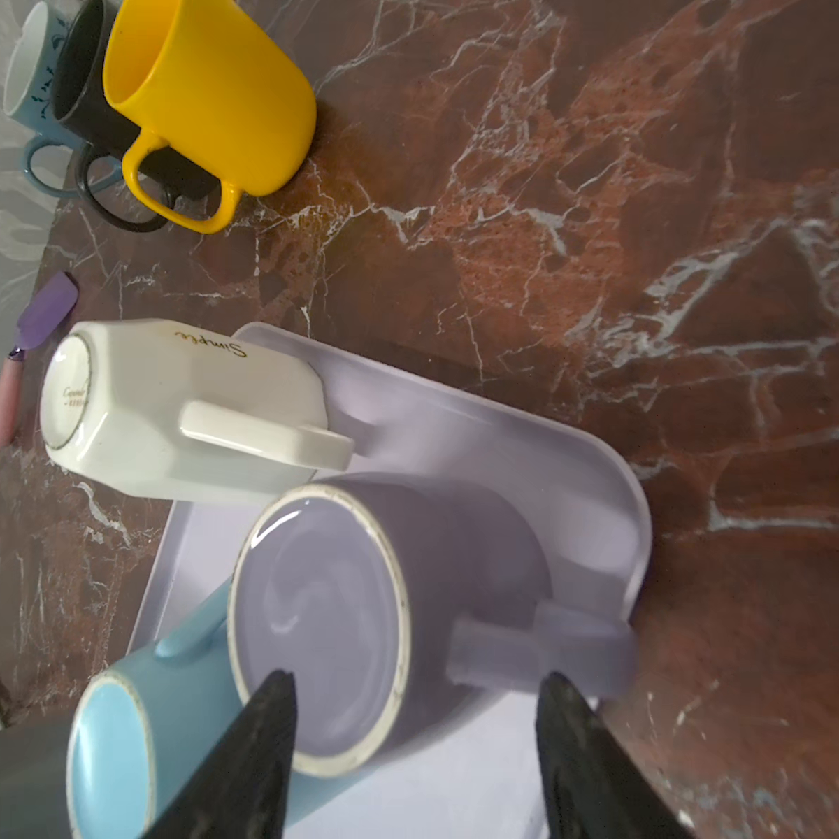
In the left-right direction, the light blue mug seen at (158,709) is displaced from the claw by 76 mm to the left.
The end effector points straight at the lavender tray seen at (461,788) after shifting 23 mm to the right and 122 mm down.
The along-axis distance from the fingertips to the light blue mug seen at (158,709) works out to 33 mm.
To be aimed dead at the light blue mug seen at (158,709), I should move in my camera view down.
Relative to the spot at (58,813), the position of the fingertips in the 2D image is higher.
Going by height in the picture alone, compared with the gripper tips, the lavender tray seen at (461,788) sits lower.
